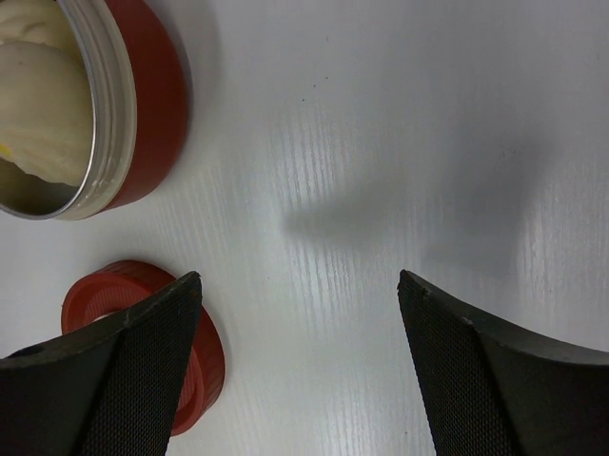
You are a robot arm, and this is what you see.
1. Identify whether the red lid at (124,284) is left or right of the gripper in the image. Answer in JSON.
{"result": "left"}
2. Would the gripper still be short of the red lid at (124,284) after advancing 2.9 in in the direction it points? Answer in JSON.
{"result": false}
